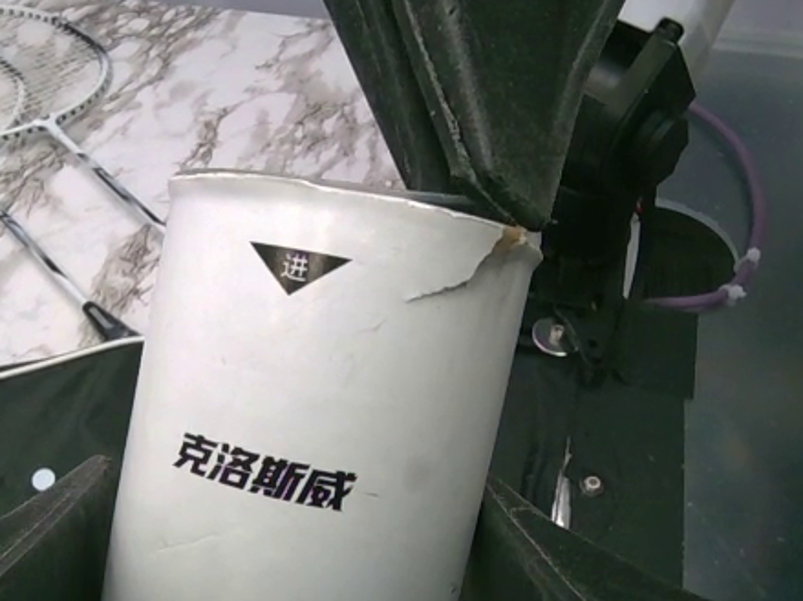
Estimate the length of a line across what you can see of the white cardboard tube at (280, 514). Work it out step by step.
Physical size ≈ 5.3 cm
Endpoints: (121, 487), (467, 547)
Size in pixels = √((467 − 121)² + (547 − 487)²) = 351 px
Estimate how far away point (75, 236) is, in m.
0.509
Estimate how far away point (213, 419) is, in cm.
9.7
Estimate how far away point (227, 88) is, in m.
0.604
